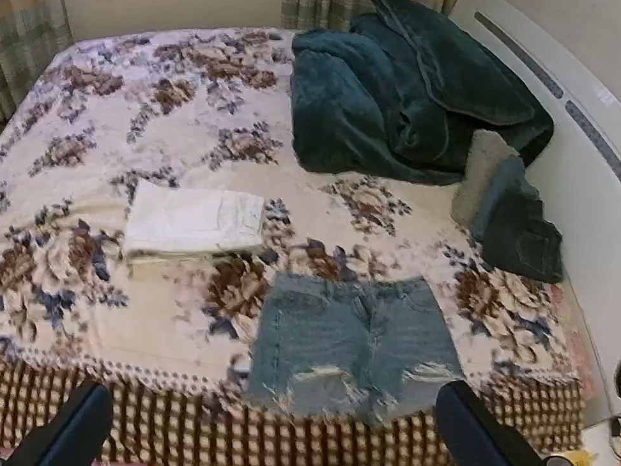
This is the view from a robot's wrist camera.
which way does the folded white garment at (197,221) move in the image to get to the denim shorts at (349,342), up or down? Answer: Down.
left or right: which way does the folded white garment at (197,221) go to reach the denim shorts at (349,342)? Answer: Right.
